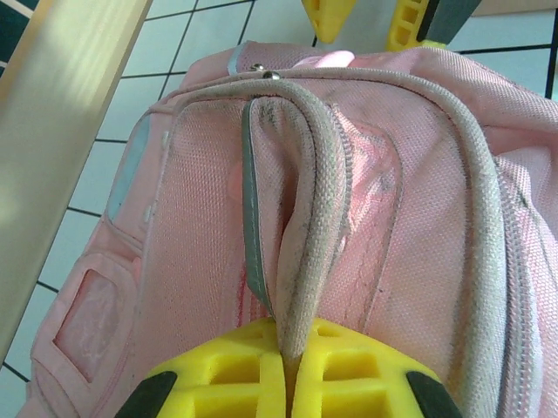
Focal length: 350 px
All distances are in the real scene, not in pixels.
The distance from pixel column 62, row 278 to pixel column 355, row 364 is 44 centimetres.
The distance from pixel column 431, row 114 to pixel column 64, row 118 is 50 centimetres.
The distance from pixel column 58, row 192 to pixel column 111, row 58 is 21 centimetres.
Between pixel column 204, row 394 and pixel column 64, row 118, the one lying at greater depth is pixel column 64, row 118.
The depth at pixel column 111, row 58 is 50 centimetres.
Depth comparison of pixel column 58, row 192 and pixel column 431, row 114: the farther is pixel column 58, row 192.
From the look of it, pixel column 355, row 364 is 7 centimetres from the camera.
